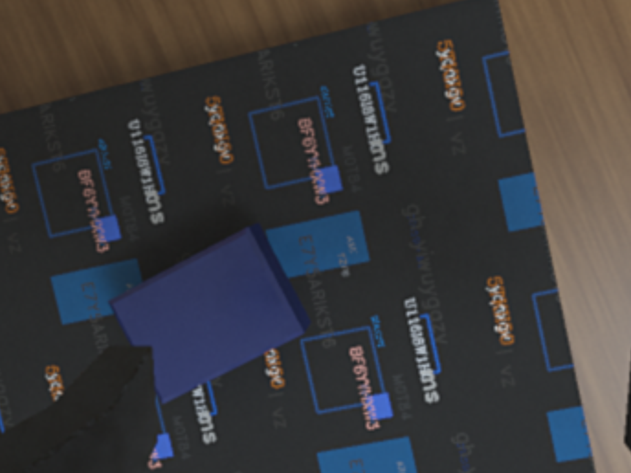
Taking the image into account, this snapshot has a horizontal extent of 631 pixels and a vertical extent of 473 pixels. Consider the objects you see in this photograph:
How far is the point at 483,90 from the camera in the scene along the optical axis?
0.696 feet

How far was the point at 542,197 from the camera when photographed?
236 millimetres

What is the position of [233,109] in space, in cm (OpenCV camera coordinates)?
(-2.4, -3.7, 22.2)

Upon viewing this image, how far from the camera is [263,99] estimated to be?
0.723 feet

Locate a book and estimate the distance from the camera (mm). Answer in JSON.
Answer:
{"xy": [349, 219], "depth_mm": 221}

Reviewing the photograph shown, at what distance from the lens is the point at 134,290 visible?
214mm

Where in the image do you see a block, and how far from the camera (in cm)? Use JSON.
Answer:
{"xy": [211, 312], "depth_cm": 21.1}

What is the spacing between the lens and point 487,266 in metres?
0.22

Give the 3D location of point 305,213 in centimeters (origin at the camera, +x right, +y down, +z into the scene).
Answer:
(-0.3, -0.7, 22.2)

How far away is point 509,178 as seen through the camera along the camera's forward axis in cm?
21.4

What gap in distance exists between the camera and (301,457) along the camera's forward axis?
0.23 m

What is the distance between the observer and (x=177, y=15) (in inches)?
9.64
